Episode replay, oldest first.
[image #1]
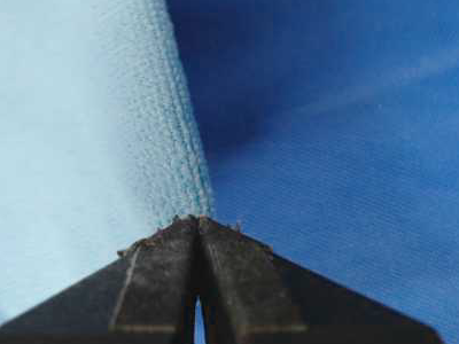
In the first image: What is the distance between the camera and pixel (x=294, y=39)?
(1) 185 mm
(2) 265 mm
(2)
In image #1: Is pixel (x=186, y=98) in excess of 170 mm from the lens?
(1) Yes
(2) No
(1)
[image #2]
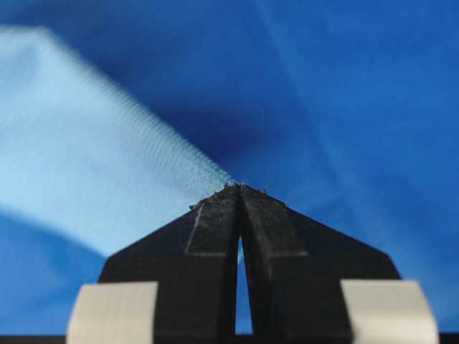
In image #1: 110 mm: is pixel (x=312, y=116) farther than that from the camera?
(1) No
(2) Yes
(2)
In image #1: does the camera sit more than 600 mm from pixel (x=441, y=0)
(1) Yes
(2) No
(2)
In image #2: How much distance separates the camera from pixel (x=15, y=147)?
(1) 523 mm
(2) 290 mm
(2)
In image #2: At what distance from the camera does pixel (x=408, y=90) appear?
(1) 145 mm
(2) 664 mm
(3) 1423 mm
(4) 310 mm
(4)
